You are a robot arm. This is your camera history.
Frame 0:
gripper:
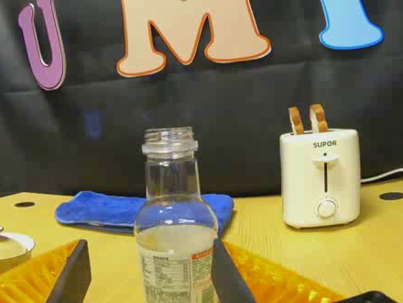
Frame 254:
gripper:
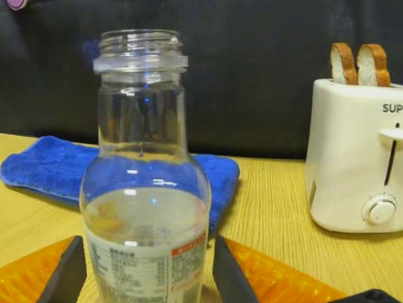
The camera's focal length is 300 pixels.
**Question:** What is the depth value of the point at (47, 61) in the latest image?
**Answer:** approximately 55.8 cm

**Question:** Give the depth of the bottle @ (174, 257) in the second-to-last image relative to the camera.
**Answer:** approximately 18.1 cm

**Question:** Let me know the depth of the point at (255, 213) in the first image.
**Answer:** approximately 58.9 cm

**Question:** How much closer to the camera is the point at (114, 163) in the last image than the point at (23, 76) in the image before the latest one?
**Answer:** 67.7 cm

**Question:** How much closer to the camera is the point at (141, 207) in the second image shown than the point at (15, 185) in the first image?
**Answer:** 75.5 cm

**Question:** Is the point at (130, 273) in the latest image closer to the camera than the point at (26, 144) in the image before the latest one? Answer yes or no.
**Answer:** yes

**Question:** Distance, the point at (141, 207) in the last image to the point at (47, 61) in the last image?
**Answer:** approximately 59.9 cm

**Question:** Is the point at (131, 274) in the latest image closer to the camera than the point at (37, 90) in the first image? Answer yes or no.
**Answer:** yes

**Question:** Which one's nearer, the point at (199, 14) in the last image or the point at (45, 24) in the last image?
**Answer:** the point at (199, 14) in the last image

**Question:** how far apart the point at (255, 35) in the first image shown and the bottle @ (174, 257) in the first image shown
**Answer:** approximately 60.0 cm

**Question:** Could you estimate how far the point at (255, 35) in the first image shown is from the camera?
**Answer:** approximately 62.4 cm

